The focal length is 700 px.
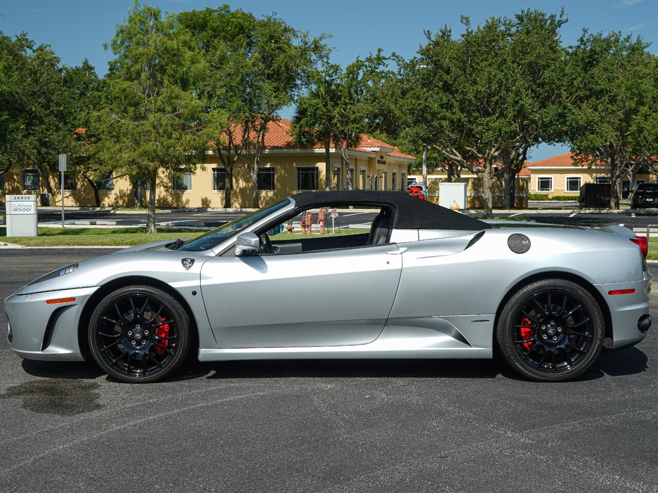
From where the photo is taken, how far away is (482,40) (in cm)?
3103

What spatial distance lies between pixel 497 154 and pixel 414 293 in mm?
31241

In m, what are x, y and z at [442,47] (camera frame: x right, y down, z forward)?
(4.98, -8.75, 30.58)

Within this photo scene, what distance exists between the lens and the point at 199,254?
5.21m

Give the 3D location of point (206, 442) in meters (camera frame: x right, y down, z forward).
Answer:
(-0.70, 1.12, 3.98)

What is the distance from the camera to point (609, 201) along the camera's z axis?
4625 centimetres

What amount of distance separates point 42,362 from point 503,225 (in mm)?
4022

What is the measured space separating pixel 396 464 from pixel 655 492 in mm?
1247

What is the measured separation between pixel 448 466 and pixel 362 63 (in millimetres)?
41747

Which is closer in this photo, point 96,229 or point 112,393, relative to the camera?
point 112,393

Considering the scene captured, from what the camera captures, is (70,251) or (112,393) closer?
(112,393)

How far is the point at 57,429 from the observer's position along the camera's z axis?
166 inches

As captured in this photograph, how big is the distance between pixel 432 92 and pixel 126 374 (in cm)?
2607

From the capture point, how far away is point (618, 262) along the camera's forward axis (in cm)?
521

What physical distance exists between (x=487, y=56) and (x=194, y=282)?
1098 inches

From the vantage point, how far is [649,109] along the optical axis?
4119 cm

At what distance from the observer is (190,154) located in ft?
75.7

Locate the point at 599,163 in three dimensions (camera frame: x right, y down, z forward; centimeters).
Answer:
(2554, -790, 6581)

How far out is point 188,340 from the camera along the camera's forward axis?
5.05 m

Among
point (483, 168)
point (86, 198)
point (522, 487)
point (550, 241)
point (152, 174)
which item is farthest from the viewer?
point (86, 198)

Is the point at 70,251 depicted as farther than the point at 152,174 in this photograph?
No

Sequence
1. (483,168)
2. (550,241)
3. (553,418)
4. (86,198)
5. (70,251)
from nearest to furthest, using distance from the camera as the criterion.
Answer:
(553,418)
(550,241)
(70,251)
(483,168)
(86,198)

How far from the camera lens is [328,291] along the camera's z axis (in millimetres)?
5047
